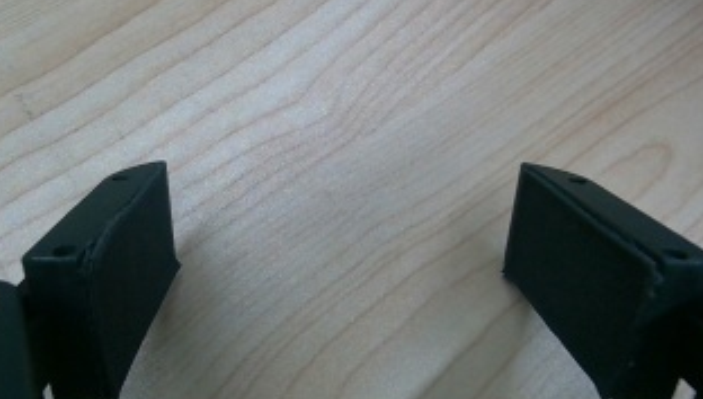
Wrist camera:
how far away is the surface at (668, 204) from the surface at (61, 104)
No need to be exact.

Roughly 6 inches.

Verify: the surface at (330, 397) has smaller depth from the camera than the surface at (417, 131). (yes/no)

yes

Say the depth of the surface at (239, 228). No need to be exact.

Maybe 4 inches.

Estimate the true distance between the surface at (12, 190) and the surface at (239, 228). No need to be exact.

The distance is about 2 inches.

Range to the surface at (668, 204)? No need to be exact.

Close to 5 inches.

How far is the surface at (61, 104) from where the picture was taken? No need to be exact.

Looks like 5 inches.

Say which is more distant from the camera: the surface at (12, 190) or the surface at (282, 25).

That would be the surface at (282, 25).

